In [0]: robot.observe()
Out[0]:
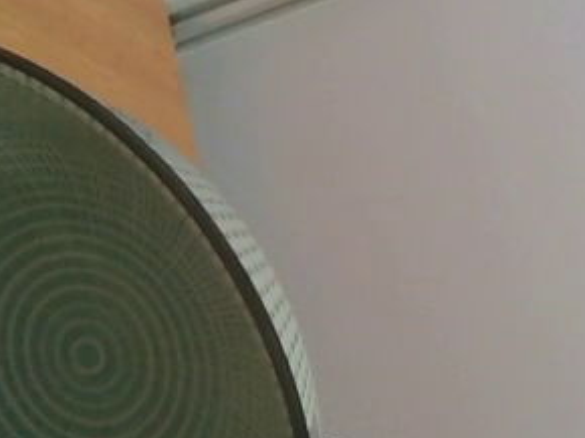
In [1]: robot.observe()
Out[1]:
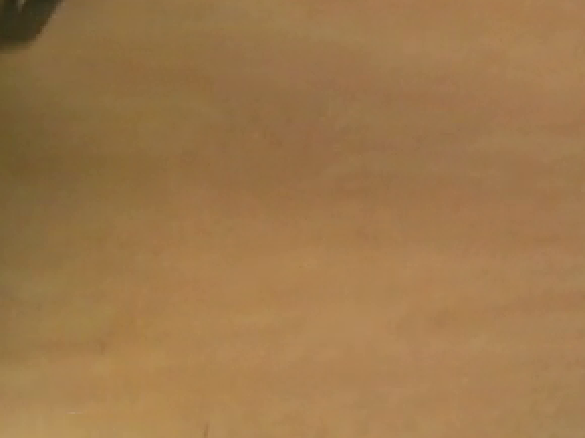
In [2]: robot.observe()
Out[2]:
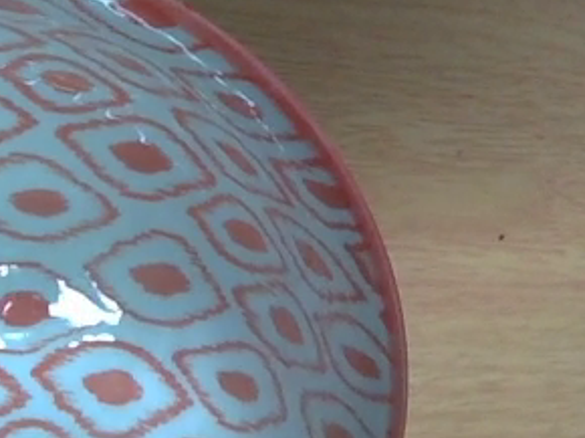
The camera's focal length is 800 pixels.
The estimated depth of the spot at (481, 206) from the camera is 196 millimeters.
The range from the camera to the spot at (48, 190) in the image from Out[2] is 146 millimeters.
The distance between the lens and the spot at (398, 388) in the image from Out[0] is 528 millimeters.
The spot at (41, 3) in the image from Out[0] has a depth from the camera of 396 millimeters.
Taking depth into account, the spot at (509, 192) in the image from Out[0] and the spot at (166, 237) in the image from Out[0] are 432 millimeters apart.
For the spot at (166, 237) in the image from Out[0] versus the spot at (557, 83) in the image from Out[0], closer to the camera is the spot at (166, 237) in the image from Out[0].
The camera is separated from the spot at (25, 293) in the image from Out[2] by 154 millimeters.
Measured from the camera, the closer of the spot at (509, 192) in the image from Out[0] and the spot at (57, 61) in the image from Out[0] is the spot at (57, 61) in the image from Out[0].
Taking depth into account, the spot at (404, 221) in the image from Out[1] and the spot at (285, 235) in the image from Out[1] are 64 millimeters apart.
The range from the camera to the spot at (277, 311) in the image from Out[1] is 337 millimeters.
